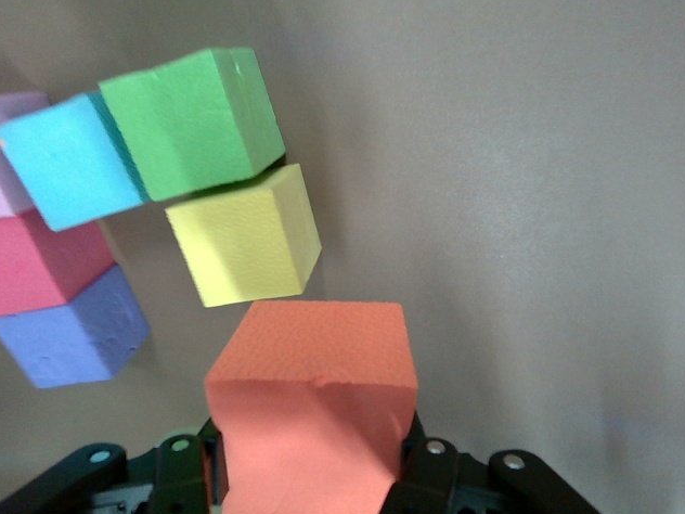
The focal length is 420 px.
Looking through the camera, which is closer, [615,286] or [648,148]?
[648,148]

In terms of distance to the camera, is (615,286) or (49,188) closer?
(49,188)

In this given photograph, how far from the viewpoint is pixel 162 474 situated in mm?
100

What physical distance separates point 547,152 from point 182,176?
0.203 m

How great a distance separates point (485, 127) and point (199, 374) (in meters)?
0.282

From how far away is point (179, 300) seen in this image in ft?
1.039

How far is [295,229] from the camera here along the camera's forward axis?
23.4 cm

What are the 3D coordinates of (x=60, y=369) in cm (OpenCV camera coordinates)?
(-19.3, 7.7, 28.5)

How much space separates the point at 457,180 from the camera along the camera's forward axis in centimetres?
25.5

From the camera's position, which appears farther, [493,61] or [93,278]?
[93,278]

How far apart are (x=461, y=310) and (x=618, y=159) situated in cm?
13.2

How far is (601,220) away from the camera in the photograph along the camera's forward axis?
0.838 ft

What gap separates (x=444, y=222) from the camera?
267 mm

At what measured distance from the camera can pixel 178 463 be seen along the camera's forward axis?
106 millimetres

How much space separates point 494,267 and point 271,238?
15.0 cm

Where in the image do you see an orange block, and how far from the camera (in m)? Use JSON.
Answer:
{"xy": [311, 398], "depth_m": 0.112}

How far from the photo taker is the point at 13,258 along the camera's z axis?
0.826 feet

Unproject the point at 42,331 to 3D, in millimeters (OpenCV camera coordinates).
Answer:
(-195, 48, 272)
